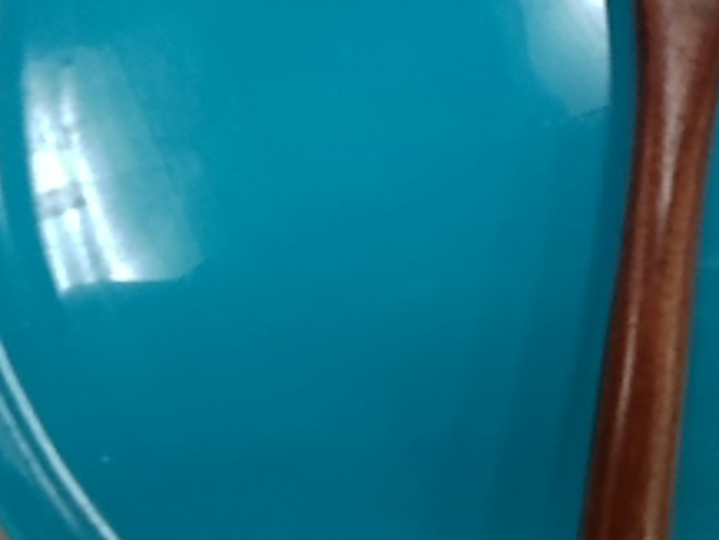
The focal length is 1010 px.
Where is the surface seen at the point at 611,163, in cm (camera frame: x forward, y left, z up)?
(11.6, -2.9, 1.2)

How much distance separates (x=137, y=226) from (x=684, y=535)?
7.2 cm

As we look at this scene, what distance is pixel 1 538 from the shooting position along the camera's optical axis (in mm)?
129

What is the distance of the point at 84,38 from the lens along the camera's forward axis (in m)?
0.116

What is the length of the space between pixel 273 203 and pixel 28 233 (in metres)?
0.028

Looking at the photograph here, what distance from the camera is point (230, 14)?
0.116 m

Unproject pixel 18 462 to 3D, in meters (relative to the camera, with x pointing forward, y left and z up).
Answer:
(0.115, 0.038, -0.021)

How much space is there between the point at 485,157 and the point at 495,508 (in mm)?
41

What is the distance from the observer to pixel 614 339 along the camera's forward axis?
0.354 feet

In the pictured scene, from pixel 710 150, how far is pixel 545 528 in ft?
0.156

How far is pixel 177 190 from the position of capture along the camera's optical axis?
0.383 feet

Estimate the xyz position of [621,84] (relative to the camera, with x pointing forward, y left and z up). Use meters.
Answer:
(0.115, -0.030, 0.021)

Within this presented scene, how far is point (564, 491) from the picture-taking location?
4.62 inches

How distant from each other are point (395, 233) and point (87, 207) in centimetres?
3.5

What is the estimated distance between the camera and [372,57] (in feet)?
0.381

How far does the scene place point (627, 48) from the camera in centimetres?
11.4

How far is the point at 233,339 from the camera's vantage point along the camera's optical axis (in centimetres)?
11.8

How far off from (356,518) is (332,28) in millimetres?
57
